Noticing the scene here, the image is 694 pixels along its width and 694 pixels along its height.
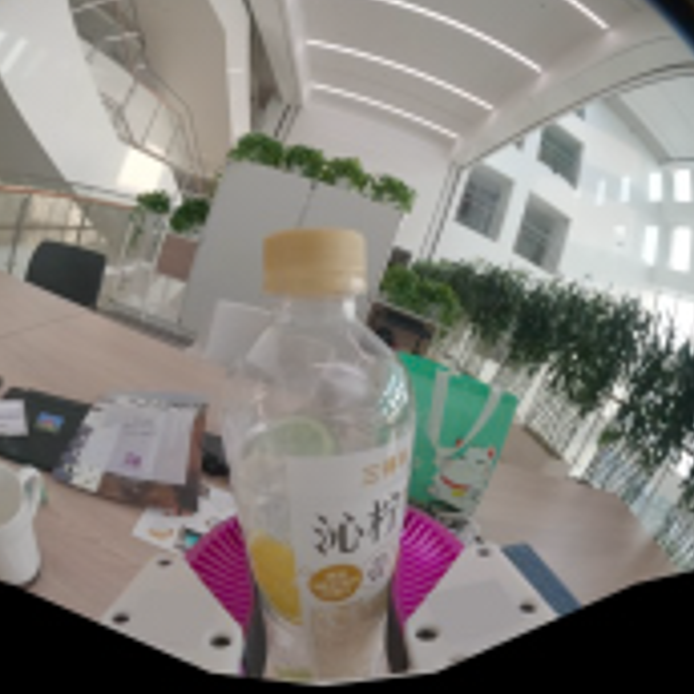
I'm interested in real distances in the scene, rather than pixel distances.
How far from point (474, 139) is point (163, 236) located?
6536 millimetres

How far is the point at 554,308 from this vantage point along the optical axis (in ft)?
10.272

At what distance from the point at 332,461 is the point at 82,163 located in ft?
16.438

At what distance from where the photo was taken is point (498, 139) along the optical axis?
5573 mm

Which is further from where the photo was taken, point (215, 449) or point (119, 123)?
point (119, 123)

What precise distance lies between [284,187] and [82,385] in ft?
8.570

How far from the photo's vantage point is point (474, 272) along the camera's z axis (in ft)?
15.520

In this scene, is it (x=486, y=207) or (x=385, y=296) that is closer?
(x=385, y=296)

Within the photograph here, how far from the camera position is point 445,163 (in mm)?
6849

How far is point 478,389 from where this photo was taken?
58.2 cm

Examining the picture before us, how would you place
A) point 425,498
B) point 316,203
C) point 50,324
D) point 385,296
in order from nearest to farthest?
point 425,498
point 50,324
point 316,203
point 385,296

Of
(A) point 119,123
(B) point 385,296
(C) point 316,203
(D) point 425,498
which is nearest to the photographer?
(D) point 425,498

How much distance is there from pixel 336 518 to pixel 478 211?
7.551 meters

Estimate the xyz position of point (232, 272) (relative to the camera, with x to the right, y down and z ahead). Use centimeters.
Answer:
(-96.1, -64.1, 283.2)

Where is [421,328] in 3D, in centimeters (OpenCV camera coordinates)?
(67.9, -16.9, 315.9)

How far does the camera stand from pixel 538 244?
560.6 cm

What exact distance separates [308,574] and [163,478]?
0.410m

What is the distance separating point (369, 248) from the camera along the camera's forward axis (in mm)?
2859

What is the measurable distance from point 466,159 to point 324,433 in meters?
8.044

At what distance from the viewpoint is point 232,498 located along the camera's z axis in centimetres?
45.3

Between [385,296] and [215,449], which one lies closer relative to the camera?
[215,449]

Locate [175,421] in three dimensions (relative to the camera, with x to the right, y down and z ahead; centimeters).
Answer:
(-27.2, 11.7, 50.7)

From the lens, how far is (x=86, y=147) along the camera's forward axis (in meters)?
2.946
